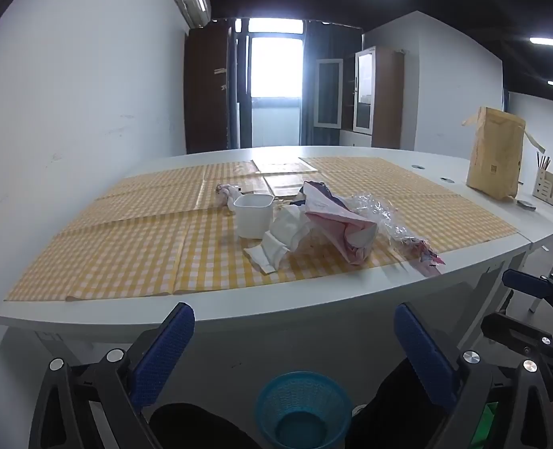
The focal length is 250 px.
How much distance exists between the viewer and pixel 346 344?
98.7 centimetres

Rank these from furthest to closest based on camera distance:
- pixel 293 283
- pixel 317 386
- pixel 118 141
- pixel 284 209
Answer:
pixel 118 141 → pixel 317 386 → pixel 284 209 → pixel 293 283

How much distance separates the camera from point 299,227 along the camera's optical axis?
1.103 feet

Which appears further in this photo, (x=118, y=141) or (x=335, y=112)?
(x=335, y=112)

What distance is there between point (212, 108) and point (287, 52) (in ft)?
6.08

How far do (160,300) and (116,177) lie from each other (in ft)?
3.01

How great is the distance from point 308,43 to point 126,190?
344.7 cm

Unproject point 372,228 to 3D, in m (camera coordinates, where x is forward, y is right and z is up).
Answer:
(0.307, 0.126, -0.005)

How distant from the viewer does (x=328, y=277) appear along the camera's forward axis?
0.31 metres

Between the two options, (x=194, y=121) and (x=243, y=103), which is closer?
(x=194, y=121)

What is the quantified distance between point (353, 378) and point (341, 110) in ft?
10.56

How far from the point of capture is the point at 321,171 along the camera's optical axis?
80.5 cm

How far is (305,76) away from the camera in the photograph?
3093 millimetres

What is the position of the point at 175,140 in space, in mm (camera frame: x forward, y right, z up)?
(1975, -906, 759)

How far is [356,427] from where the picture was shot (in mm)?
420

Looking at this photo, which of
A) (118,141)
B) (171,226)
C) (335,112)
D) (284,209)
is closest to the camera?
(284,209)

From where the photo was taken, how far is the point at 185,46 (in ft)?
6.33

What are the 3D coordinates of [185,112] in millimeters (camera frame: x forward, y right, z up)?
(2258, -960, 1170)

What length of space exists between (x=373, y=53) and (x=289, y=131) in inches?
73.88

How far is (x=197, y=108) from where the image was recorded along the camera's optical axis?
2.26 metres

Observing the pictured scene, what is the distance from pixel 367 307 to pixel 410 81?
2.88m

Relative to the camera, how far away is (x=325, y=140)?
352.0 centimetres

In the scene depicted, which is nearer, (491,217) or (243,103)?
(491,217)
